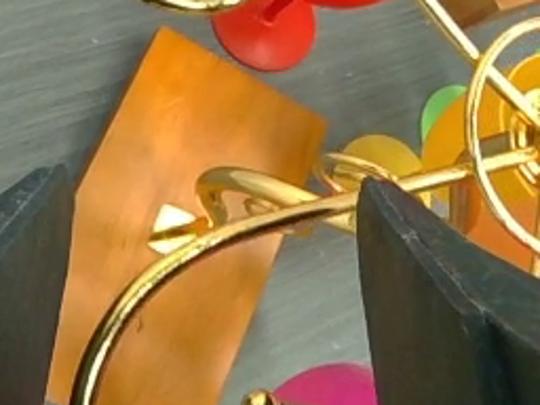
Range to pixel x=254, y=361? 497 mm.
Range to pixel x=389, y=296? 123 mm.
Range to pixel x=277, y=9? 516 mm.
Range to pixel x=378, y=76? 569 mm.
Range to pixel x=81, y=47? 480 mm.
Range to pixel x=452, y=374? 91 mm.
